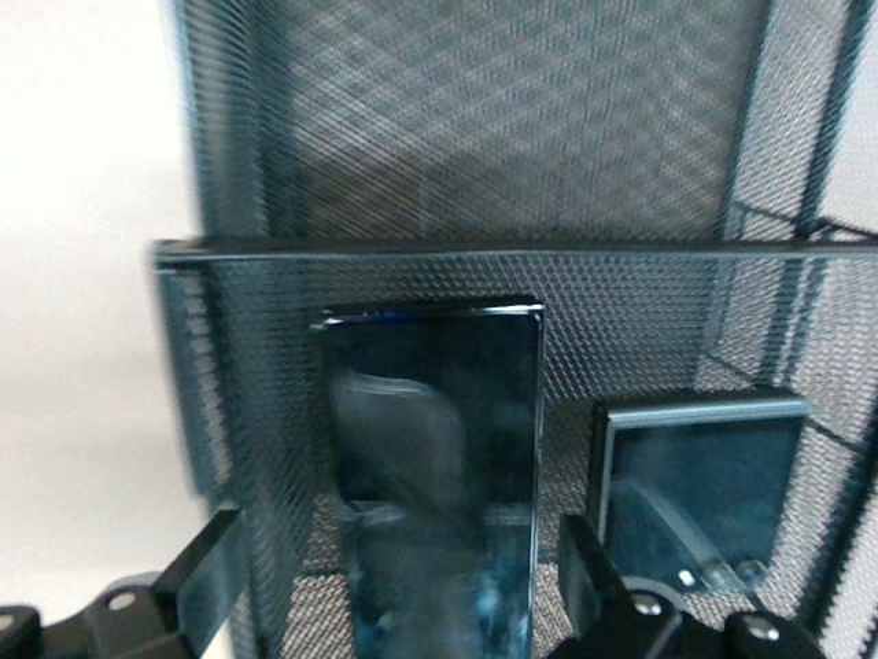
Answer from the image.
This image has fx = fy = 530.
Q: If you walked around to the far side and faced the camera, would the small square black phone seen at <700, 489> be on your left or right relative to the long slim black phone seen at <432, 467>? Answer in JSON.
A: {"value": "left"}
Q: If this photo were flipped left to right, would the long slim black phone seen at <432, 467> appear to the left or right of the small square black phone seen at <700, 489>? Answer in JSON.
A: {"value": "right"}
